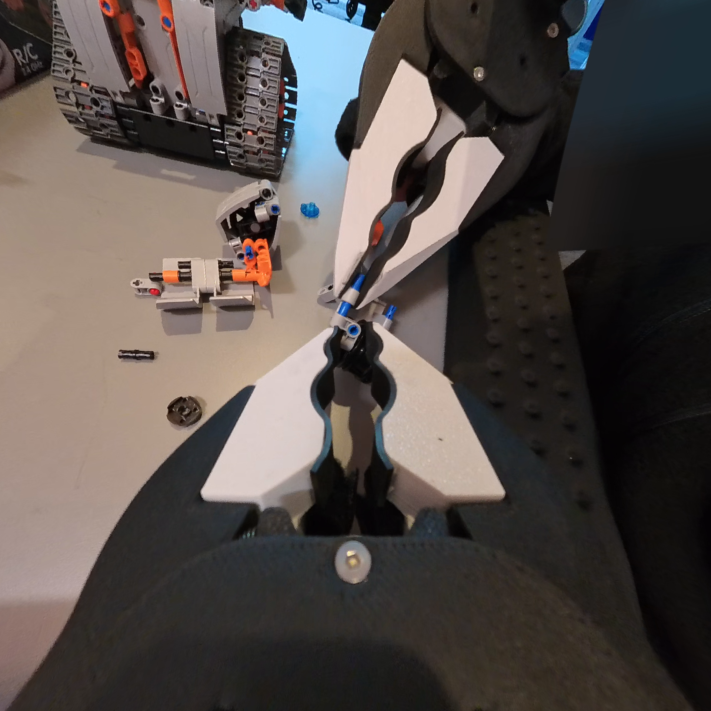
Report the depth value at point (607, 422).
Somewhere near 18.3cm.
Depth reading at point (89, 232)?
Its depth is about 20.2cm.
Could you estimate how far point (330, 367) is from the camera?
10.2cm.
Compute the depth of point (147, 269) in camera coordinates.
I'd estimate 19.7cm.
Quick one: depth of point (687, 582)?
About 13.4cm.
